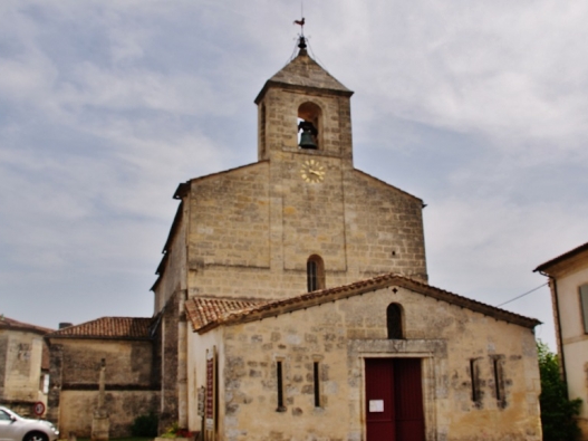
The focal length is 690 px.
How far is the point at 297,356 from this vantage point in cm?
1622

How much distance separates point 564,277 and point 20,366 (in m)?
33.1

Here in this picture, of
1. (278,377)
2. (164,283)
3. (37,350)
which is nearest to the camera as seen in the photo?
(278,377)

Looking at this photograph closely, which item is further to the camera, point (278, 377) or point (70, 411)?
point (70, 411)

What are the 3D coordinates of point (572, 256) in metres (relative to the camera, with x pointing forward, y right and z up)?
(20.94, 8.50, -1.09)

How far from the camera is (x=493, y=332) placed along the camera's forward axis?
17.9m

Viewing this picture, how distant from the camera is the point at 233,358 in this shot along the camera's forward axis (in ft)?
51.6

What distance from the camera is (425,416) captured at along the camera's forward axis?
17.0m

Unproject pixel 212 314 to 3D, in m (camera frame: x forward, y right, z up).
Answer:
(19.48, -2.31, -2.66)

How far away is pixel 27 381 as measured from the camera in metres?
42.3

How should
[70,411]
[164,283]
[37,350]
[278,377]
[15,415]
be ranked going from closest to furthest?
1. [278,377]
2. [15,415]
3. [70,411]
4. [164,283]
5. [37,350]

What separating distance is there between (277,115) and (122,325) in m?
10.5

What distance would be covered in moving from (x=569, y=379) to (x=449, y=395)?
659 centimetres

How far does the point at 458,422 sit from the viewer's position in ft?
55.6

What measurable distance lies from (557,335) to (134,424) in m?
14.9

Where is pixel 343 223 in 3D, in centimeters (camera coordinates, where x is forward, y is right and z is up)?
(2394, 171, -12)

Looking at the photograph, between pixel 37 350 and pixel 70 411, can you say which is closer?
pixel 70 411

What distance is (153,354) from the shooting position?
2588 centimetres

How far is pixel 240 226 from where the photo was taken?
22.9 metres

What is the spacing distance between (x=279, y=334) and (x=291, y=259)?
7.06m

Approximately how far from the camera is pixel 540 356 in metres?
25.7

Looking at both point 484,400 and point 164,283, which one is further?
point 164,283

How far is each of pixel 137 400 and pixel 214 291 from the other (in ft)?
20.0
